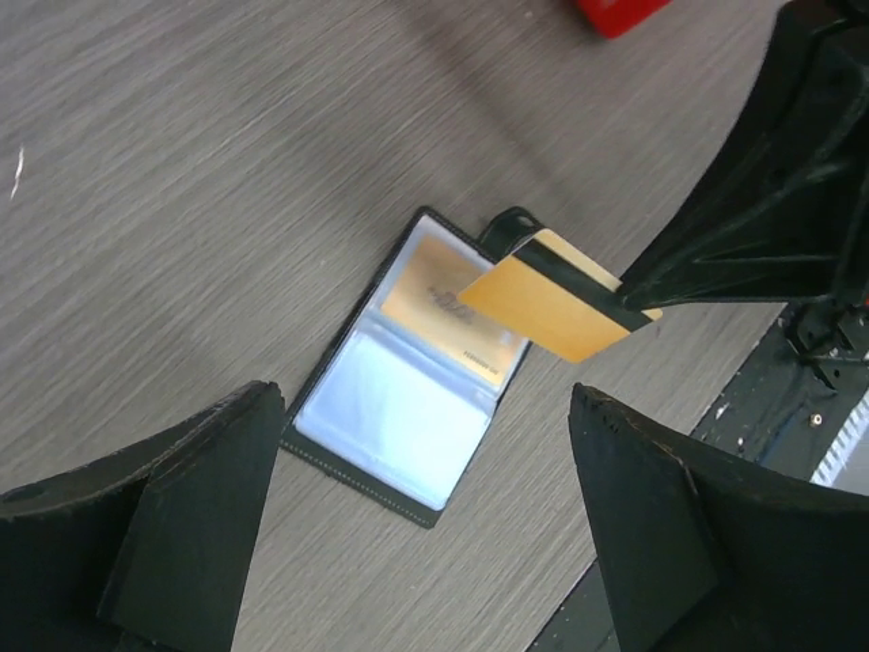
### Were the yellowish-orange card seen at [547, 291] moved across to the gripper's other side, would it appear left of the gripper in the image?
yes

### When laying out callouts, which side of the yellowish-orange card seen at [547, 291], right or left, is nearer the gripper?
left

